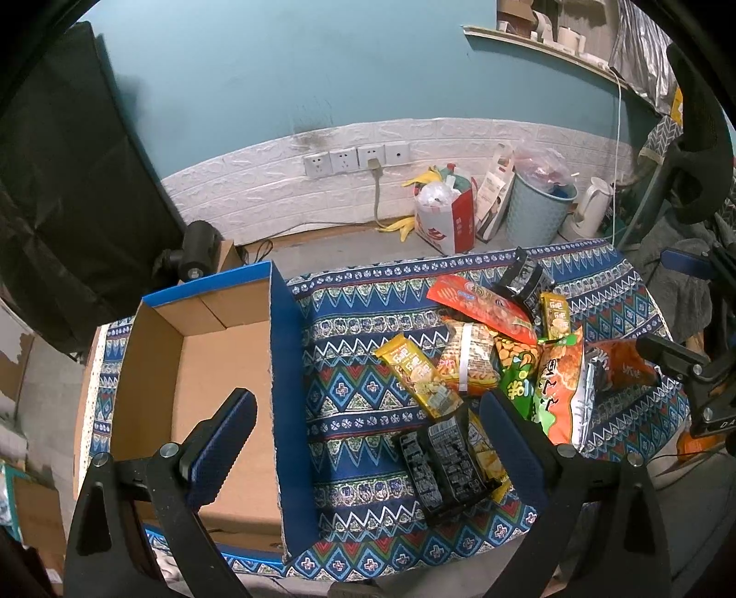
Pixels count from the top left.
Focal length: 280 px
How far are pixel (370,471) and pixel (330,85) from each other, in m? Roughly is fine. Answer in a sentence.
Measured point to point, pixel (370,471) and pixel (330,85) are 0.85 metres apart.
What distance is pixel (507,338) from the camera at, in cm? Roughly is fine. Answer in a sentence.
Pixel (507,338) has a depth from the camera of 32 centimetres.
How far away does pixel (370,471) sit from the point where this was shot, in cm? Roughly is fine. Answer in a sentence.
The camera is separated from pixel (370,471) by 26 centimetres.
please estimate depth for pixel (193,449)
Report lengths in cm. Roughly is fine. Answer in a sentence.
The depth of pixel (193,449) is 6 centimetres.
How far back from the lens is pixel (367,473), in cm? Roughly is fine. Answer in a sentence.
Relative to the camera, pixel (367,473) sits at a depth of 26 centimetres.
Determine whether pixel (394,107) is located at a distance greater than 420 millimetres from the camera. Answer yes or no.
yes
